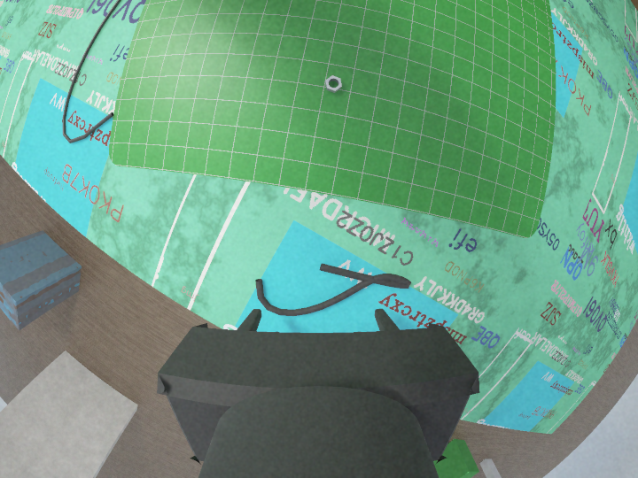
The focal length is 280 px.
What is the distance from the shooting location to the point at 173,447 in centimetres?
126.8

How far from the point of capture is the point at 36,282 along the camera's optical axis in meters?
0.678

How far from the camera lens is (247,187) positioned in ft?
0.576

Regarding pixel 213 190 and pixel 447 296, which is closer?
pixel 213 190

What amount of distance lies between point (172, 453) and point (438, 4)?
7.531ft

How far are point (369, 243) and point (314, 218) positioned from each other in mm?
42

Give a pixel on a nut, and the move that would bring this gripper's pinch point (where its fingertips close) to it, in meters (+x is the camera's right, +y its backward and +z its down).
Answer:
(335, 80), offset (0.011, 0.010, -0.149)

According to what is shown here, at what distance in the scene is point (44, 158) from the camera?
0.162m

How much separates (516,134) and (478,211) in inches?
2.86

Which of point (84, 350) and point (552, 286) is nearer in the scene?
point (552, 286)

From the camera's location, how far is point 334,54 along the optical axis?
0.154 meters

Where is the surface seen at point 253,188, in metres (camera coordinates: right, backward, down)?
(-0.043, -0.176, -0.034)

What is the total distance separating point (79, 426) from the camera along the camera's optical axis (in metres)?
0.785

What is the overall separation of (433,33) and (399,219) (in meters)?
0.143

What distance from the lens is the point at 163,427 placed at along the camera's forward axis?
3.967 feet

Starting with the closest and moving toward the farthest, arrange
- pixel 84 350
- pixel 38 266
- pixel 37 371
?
pixel 38 266 → pixel 84 350 → pixel 37 371

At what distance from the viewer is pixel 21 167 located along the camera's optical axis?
16.2 cm

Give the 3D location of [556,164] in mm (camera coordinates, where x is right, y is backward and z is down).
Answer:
(208, -171, -65)
